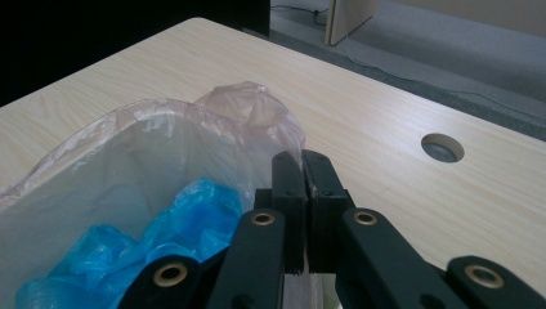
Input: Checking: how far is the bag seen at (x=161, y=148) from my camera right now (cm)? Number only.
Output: 18.6
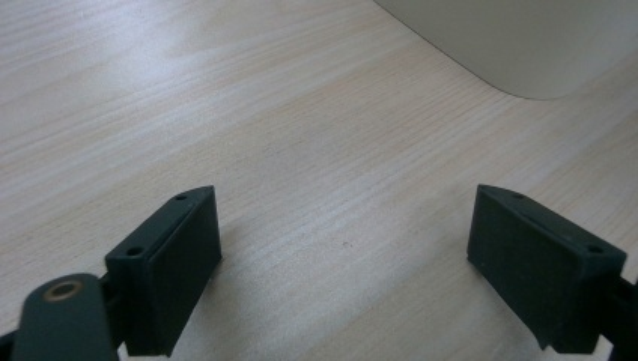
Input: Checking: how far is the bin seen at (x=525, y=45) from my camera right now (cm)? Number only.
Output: 11.8
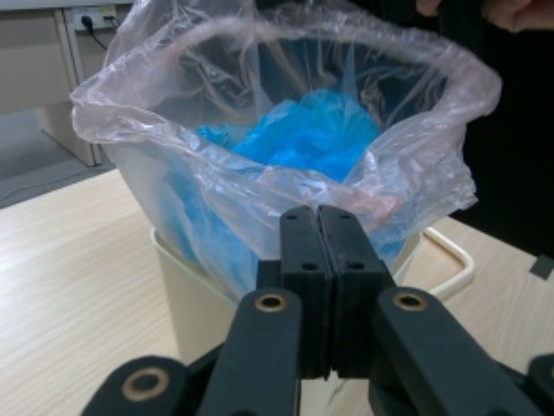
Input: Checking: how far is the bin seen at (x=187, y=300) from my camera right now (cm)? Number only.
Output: 28.6
